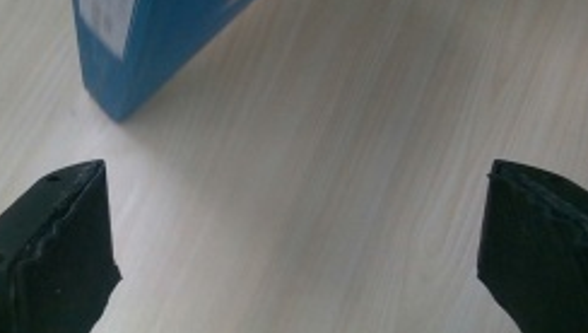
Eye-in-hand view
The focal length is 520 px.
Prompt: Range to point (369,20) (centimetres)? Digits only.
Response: 32

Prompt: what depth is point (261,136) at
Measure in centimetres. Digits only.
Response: 29

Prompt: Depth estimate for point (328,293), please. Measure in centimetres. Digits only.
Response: 27

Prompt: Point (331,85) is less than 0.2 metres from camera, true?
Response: Nope.

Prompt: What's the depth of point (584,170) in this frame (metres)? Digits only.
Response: 0.32

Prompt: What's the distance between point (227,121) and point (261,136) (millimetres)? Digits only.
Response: 20

